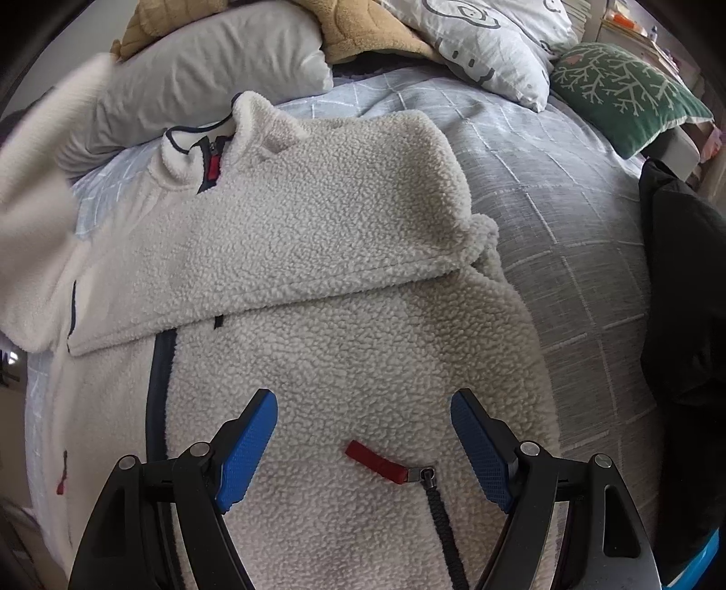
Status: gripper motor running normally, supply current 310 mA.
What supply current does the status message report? The status message reports a supply current of 310 mA.
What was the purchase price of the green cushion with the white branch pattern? The photo cannot show that.
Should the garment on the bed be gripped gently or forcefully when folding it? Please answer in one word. Gently
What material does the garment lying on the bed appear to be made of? It appears to be made of a fluffy, fleece-like fabric.
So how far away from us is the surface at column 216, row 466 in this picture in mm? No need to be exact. 65 mm
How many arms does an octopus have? Eight arms
